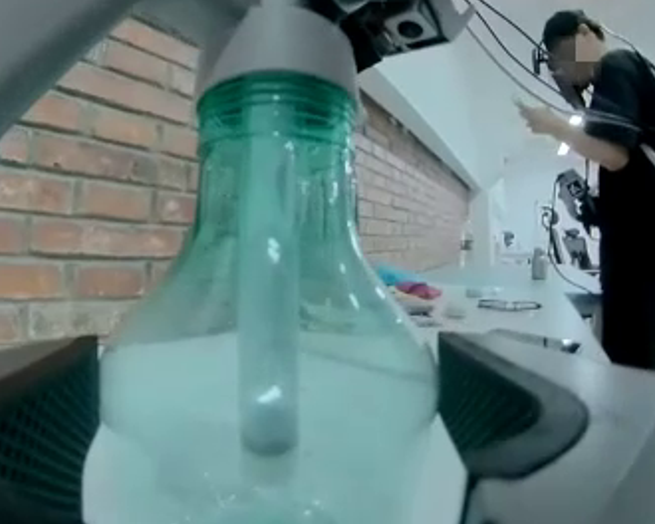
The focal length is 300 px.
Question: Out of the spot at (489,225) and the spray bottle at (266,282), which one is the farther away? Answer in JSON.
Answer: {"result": "spot at (489,225)"}

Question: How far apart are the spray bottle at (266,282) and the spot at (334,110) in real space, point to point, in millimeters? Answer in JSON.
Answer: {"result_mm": 65}

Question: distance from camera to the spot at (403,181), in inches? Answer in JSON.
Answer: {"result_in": 52.0}

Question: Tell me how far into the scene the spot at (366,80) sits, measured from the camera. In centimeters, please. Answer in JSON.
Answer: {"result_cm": 82.4}

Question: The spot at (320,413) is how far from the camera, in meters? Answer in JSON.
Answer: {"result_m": 0.088}

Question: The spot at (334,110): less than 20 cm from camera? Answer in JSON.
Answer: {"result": true}

